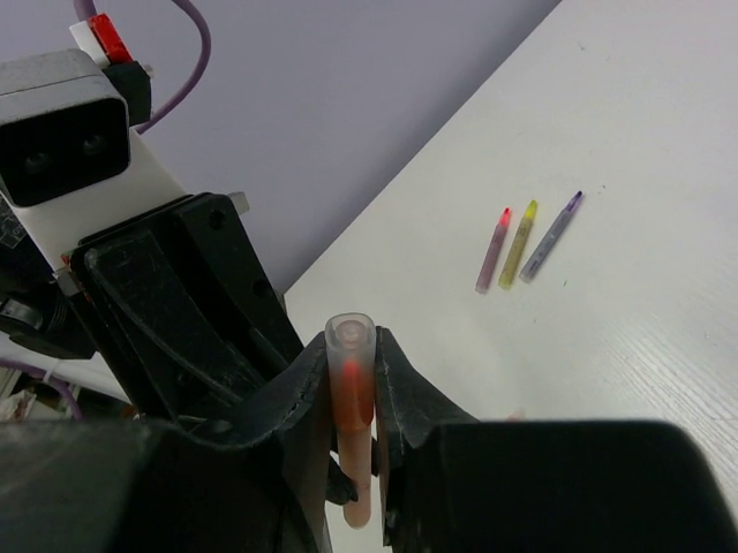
> If you measured from the camera, would point [7, 350] or point [261, 257] be closer?
point [7, 350]
> If you measured from the camera, would point [688, 255] or point [692, 40] be closer?
point [688, 255]
> If you measured from the camera, would point [449, 338] or point [235, 20] be closer?
point [449, 338]
> Looking at this photo, what's the depth of point [534, 282]? In cm, please. Roughly is fine.
43
> Estimate how far point [692, 40] lies from point [534, 282] in the physical scene. In cm, please. Roughly is fine.
29
